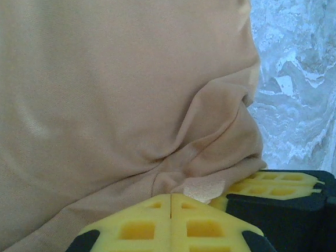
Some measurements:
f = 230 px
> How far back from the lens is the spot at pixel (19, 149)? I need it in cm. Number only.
8.6
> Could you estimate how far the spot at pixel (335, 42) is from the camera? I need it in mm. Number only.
303
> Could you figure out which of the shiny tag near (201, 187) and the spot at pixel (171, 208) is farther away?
shiny tag near (201, 187)
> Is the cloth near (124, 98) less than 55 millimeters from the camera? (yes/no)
No.
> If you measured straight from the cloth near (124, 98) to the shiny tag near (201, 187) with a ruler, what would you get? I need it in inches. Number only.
2.3
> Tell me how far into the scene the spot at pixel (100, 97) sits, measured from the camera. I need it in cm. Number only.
10.5
